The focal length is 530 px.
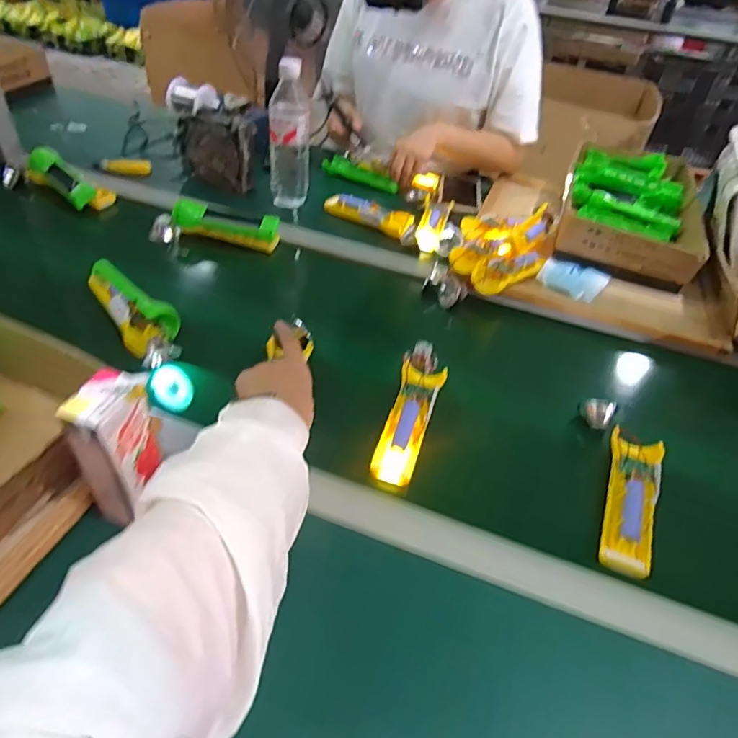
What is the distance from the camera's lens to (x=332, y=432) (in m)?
1.46

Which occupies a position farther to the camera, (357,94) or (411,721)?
(357,94)

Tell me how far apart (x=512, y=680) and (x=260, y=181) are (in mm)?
885

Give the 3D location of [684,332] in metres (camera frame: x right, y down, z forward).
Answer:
(0.451, -0.052, 0.752)

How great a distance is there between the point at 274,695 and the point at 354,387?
103.1 cm

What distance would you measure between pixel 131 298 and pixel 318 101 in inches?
28.57

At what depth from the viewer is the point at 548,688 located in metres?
0.42

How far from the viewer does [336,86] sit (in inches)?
43.76

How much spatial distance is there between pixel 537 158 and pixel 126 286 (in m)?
1.36

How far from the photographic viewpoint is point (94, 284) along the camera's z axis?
69.2cm

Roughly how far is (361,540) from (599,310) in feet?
1.70

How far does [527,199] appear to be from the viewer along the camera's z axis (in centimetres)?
104.8

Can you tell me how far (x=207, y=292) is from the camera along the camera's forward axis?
105.4 centimetres

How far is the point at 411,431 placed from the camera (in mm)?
546

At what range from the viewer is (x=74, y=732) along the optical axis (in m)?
0.18

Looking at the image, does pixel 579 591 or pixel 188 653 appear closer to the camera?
pixel 188 653

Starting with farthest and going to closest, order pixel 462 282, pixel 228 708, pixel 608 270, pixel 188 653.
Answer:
pixel 608 270
pixel 462 282
pixel 228 708
pixel 188 653

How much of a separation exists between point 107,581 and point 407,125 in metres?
1.02

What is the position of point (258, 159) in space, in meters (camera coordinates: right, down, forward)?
(-0.203, -0.385, 0.967)

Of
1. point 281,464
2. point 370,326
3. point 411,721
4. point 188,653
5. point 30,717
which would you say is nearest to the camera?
point 30,717

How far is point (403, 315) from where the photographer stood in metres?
1.37

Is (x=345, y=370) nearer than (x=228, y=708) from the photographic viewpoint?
No

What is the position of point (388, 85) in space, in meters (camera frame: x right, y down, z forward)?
(0.039, -0.553, 1.026)
